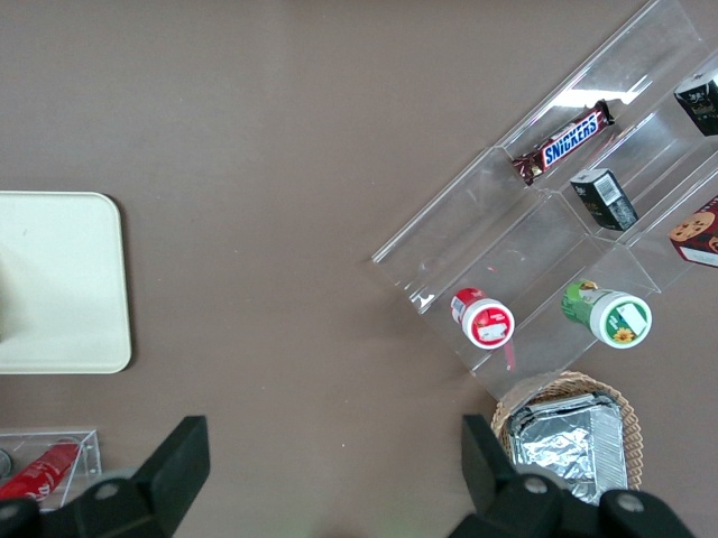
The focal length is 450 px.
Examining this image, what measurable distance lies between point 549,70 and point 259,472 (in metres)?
0.702

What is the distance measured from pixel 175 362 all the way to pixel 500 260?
48.8 cm

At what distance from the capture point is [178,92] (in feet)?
1.918

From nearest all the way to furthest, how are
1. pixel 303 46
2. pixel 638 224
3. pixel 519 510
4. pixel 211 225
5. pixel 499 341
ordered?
pixel 519 510 → pixel 499 341 → pixel 638 224 → pixel 303 46 → pixel 211 225

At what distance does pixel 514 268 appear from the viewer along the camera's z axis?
24.62 inches

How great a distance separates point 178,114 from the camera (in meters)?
0.589

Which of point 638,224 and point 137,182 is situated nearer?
point 638,224

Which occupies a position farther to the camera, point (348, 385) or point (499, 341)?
point (348, 385)

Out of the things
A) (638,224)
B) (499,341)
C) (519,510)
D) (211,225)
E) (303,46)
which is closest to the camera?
(519,510)

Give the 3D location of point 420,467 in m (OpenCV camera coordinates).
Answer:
(0.082, 0.307, 0.676)

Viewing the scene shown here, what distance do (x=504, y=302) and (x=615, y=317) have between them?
21.4cm

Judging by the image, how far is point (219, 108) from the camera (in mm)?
588

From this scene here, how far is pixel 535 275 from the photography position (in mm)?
628

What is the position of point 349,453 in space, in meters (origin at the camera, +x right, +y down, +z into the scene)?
(-0.025, 0.283, 0.671)

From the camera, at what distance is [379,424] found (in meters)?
0.664

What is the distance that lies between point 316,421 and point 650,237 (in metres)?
0.524

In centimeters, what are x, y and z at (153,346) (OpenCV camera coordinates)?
(-30.6, 11.7, 64.4)

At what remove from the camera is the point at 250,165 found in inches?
23.66

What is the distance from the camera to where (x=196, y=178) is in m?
0.604

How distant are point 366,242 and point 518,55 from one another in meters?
0.316

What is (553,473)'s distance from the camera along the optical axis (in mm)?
599

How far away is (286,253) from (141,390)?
29.7cm

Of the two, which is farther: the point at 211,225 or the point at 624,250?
the point at 211,225
